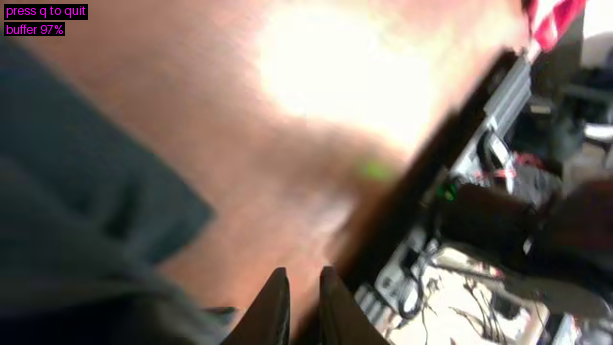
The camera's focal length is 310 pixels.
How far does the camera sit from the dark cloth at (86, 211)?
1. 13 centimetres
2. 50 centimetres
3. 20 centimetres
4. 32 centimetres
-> 1.
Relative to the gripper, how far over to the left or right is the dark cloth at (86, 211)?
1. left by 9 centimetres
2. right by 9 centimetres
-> 1.
